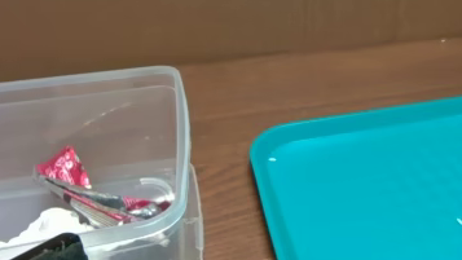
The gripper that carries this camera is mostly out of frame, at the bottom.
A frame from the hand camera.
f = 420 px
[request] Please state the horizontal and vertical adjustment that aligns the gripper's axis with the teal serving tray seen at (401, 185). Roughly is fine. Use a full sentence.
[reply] It's 10 cm to the right and 15 cm down in the gripper's frame.
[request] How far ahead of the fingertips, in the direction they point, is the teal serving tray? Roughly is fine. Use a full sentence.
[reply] Along the tool axis, the teal serving tray sits beyond the tool tip by 23 cm.
